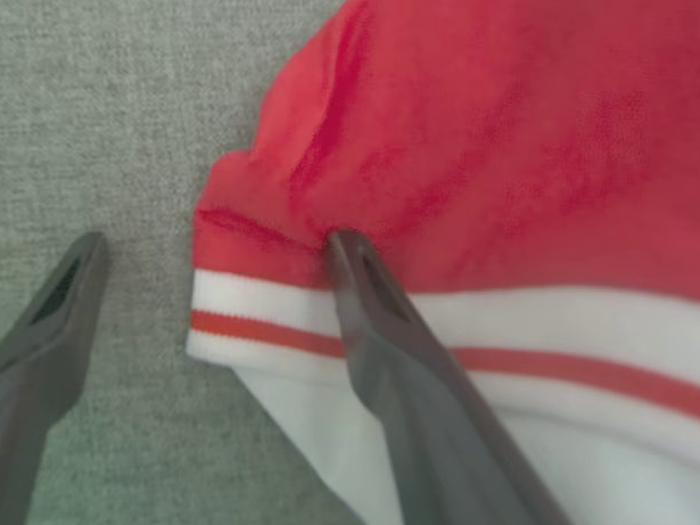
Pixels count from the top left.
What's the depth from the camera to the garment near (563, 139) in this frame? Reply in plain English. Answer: Around 11.7 centimetres.
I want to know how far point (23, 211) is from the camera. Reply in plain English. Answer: About 9.3 centimetres from the camera.
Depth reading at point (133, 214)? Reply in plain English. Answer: Depth: 10.0 centimetres.
